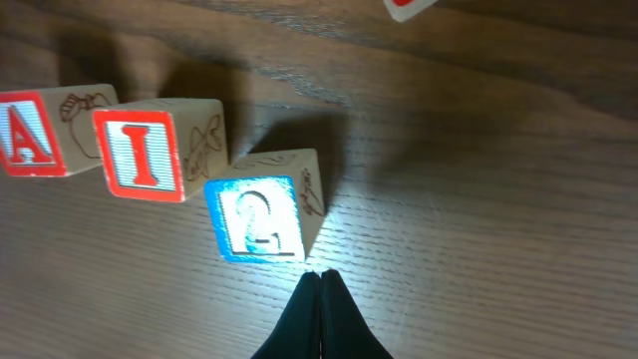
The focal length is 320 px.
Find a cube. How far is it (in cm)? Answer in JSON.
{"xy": [47, 134], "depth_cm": 10.8}
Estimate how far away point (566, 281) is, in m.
0.114
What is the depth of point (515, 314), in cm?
12.3
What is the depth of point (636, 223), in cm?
10.2
